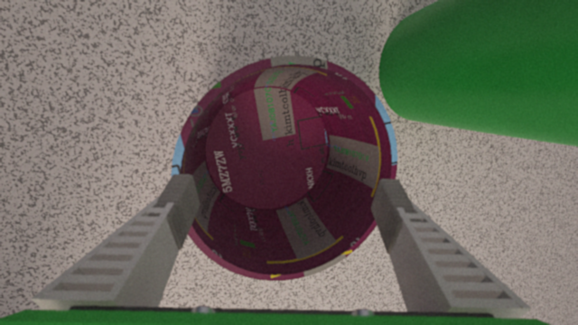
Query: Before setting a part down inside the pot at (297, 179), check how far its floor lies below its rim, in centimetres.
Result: About 8.5 centimetres.
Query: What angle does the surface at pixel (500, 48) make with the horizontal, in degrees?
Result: About 89°.
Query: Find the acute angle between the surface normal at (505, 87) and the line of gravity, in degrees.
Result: About 89°.
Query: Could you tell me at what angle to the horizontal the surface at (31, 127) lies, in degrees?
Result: About 0°.
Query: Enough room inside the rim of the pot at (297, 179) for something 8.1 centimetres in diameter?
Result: Yes.
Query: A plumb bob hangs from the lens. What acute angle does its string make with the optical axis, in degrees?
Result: About 21°.
